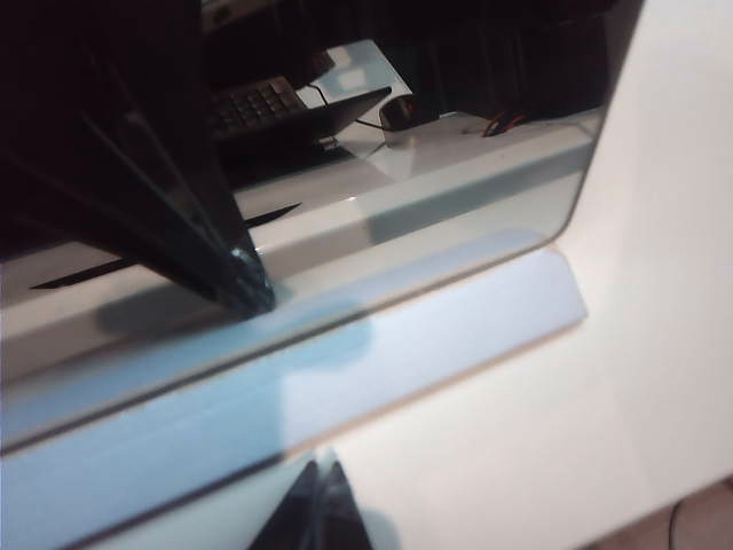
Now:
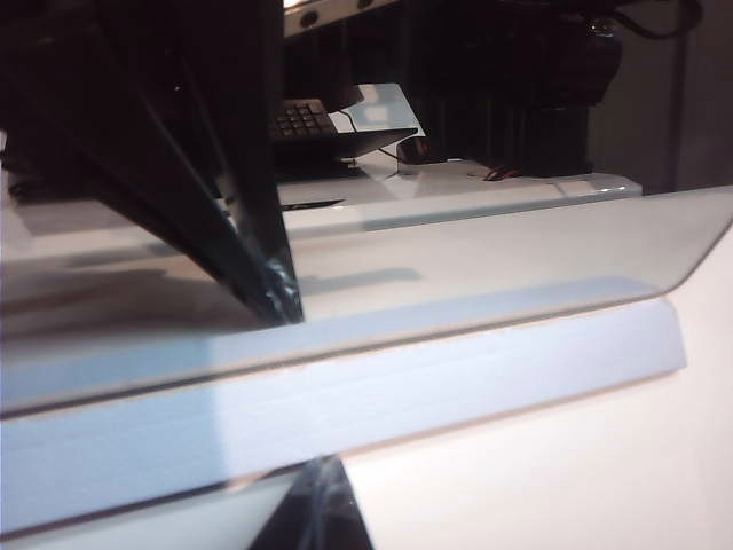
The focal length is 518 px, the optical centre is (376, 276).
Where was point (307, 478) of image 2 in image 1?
moved
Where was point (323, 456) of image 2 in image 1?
moved
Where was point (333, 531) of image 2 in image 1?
on the gripper
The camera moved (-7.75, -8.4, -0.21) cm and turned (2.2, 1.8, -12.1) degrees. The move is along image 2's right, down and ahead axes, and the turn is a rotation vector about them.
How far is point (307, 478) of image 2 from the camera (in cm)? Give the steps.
Match in image 1: it moved, so can't triangulate
Estimated depth ≈ 8.9 cm
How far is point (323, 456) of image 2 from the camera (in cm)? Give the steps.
Match in image 1: it moved, so can't triangulate
Estimated depth ≈ 9.5 cm
